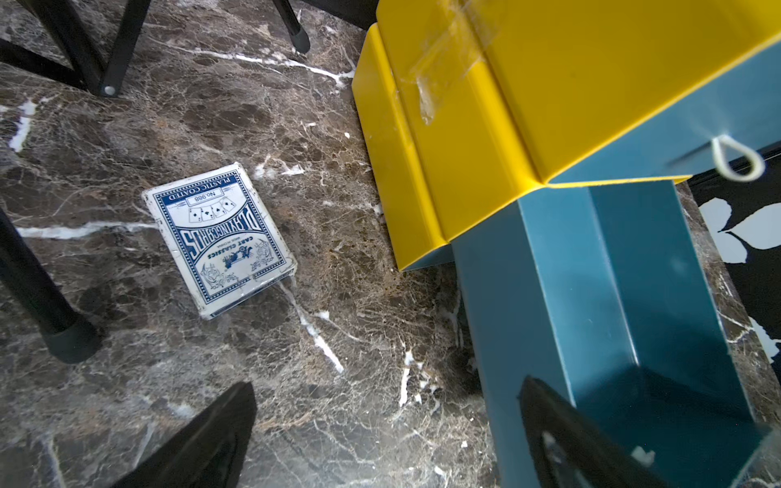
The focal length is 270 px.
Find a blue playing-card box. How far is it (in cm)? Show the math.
Pixel: (219, 240)
Edges: (193, 176), (252, 295)
Size in the image = sqrt((252 - 193)^2 + (295 - 176)^2) = 133 px
Actual size: about 9.2 cm
Depth = focal length * actual size / size in the image = 270 * 9.2 / 133 = 18.7 cm
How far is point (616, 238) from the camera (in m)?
0.25
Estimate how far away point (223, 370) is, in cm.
18.1
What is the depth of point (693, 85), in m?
0.08
